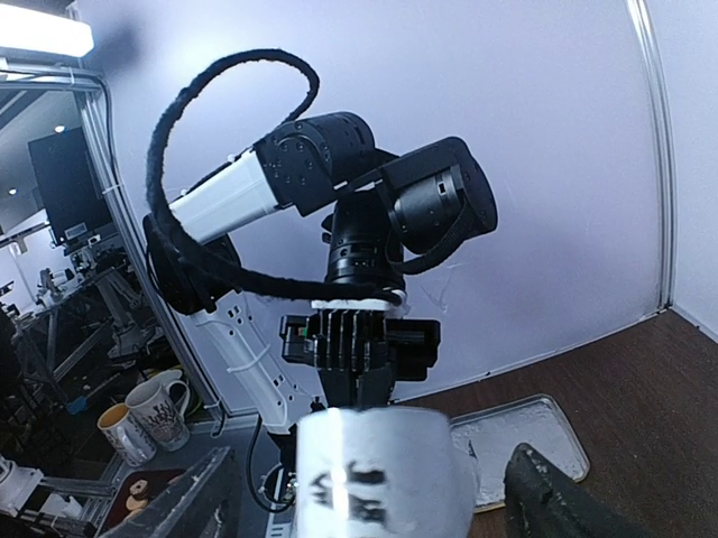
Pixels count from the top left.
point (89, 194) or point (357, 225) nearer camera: point (357, 225)
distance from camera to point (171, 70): 520 mm
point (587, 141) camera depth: 570 mm
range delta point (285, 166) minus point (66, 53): -120 mm
